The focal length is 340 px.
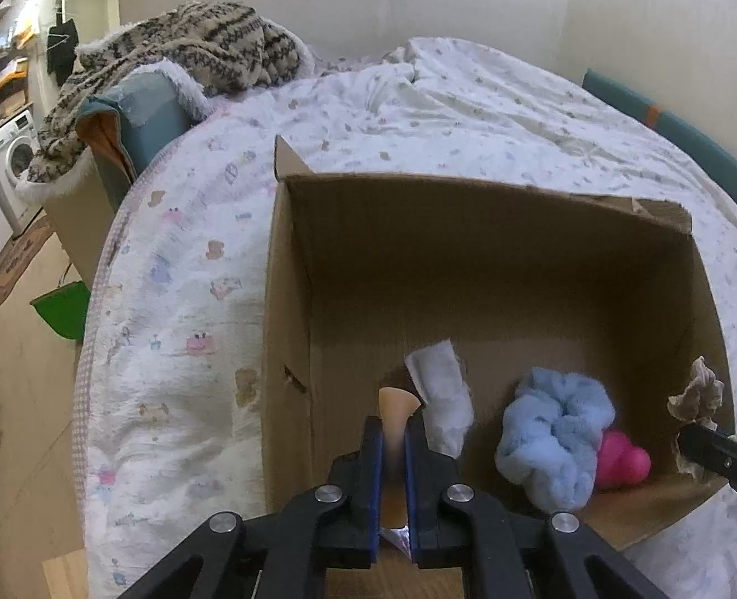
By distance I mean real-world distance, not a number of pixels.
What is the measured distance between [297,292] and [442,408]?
10.6 centimetres

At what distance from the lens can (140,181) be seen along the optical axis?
13.76 inches

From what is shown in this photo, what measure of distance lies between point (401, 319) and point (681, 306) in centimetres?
22.1

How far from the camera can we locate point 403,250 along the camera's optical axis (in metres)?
0.211

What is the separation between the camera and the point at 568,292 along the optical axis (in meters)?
0.253

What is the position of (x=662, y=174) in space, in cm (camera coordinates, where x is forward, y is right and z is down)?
(60.4, 74.6, -35.6)

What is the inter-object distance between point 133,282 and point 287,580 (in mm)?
299

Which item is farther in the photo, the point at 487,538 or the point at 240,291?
the point at 240,291

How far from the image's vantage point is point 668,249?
0.186m

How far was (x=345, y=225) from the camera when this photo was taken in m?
0.184

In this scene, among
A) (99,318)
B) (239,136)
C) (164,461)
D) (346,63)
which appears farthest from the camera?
(346,63)

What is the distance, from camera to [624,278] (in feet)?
0.772

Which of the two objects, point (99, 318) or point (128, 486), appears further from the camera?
point (99, 318)

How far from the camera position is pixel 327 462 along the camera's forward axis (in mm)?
195

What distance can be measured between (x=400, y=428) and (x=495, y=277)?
0.173m

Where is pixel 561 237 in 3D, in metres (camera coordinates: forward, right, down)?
(0.192, 0.122, -0.042)

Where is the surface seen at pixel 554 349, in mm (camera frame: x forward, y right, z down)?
(233, 142, 36)

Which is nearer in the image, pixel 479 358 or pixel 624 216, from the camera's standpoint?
pixel 624 216

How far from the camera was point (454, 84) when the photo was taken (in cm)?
91.7

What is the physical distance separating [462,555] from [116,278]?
339 mm

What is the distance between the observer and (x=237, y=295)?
285 millimetres

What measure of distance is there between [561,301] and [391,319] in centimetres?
14.3

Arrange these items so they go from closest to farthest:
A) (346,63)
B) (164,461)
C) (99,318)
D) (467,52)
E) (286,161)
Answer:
(286,161) → (164,461) → (99,318) → (467,52) → (346,63)
